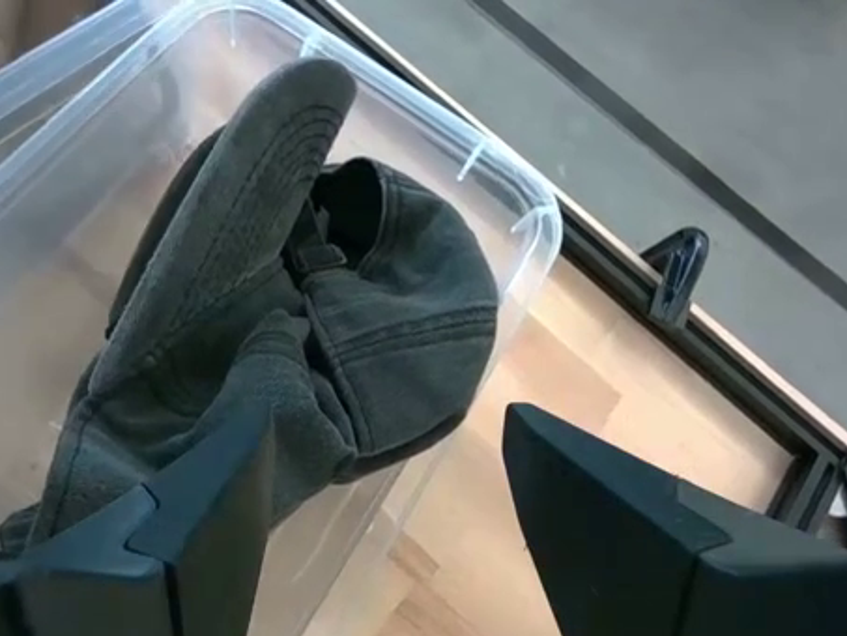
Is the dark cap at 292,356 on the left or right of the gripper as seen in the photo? Left.
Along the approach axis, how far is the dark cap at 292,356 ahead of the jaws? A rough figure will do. ~6 cm.
